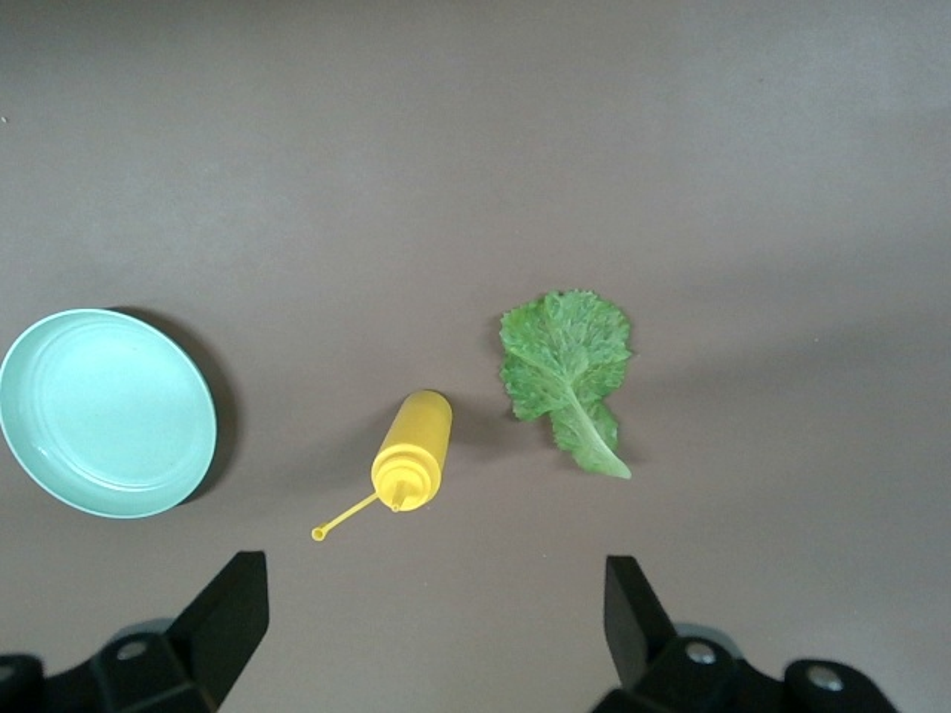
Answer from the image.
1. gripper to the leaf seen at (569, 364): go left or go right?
Right, no doubt.
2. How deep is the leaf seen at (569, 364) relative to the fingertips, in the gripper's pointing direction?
It's 32.8 cm.
